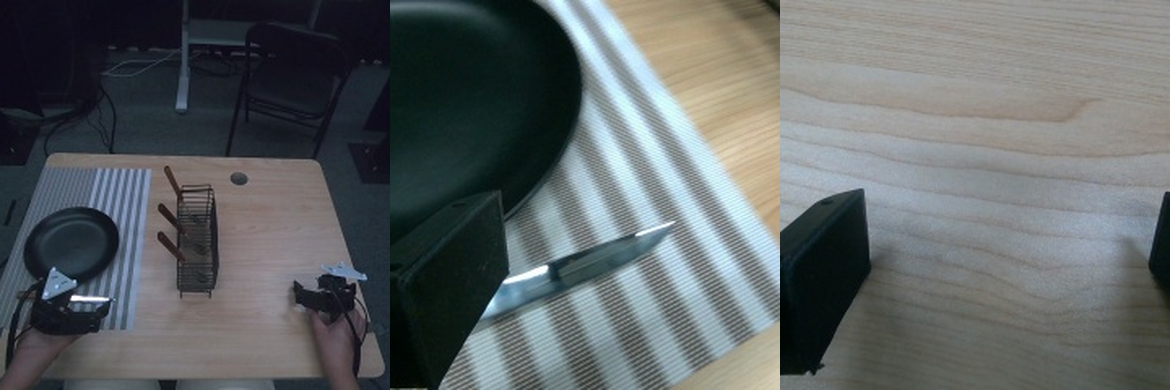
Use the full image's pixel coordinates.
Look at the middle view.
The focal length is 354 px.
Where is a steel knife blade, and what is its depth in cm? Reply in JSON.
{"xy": [575, 263], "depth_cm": 16.3}
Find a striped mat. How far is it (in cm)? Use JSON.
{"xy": [681, 244], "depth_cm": 17.6}
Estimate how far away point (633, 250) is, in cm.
16.9
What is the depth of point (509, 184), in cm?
16.9
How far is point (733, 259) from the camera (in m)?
0.175
